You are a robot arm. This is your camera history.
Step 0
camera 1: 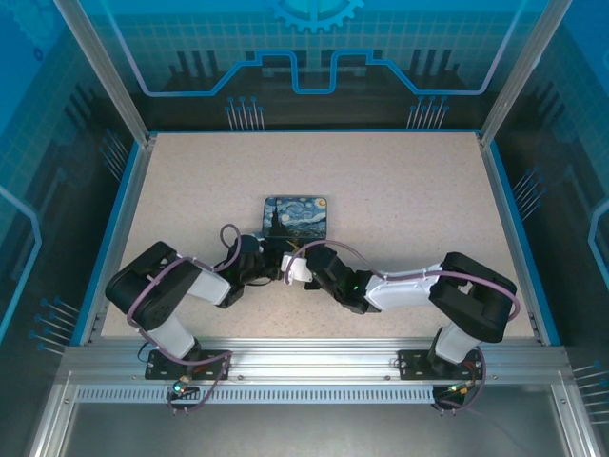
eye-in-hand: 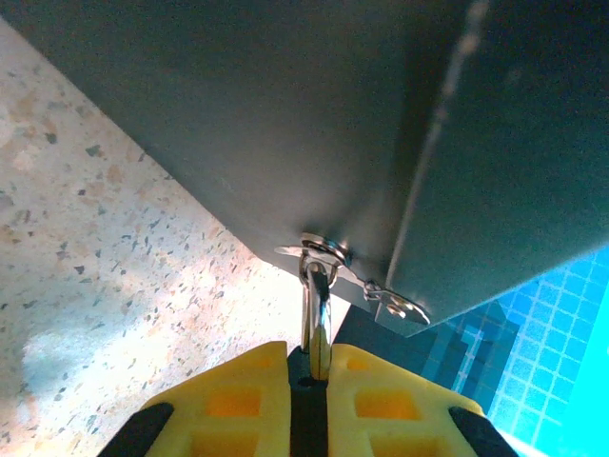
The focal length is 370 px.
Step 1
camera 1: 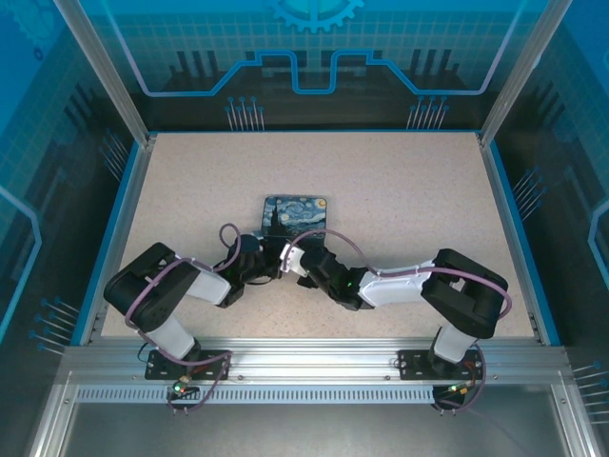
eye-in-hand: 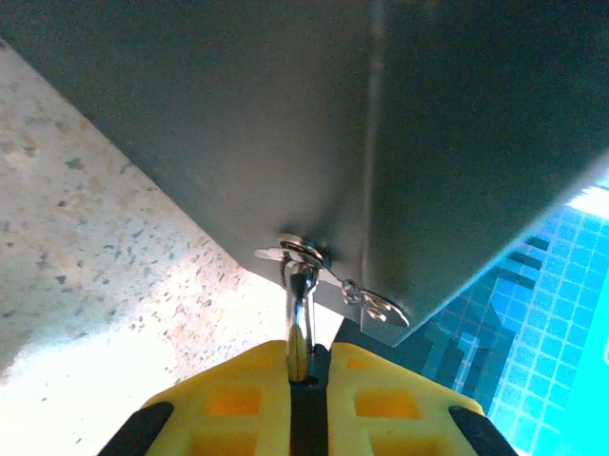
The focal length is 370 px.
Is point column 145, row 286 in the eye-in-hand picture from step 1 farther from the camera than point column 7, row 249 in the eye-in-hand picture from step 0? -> Yes.
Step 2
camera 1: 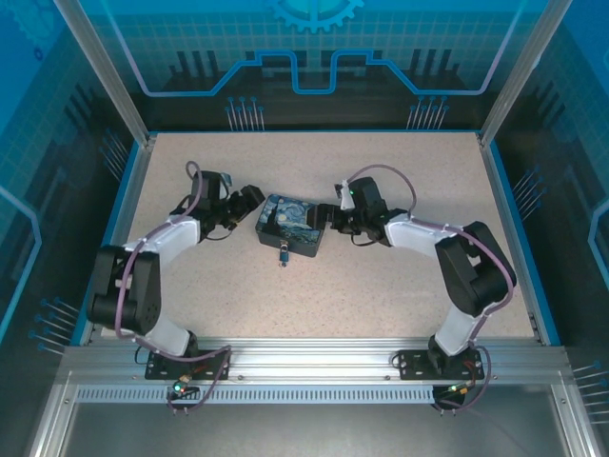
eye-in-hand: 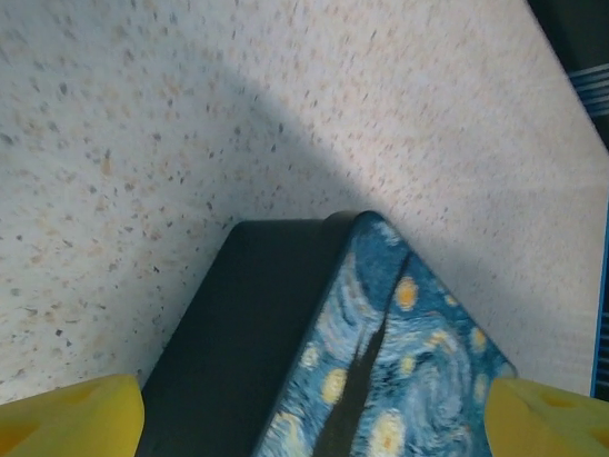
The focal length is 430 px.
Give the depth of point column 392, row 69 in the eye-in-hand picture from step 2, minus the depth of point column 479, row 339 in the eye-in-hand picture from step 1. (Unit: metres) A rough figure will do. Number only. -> -0.41
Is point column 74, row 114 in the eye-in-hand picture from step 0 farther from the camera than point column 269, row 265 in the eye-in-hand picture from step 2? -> No.
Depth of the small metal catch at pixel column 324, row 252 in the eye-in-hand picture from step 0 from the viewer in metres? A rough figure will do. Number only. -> 0.08
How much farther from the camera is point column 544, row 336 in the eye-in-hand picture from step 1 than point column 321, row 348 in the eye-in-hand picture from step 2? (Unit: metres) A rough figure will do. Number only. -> 0.55
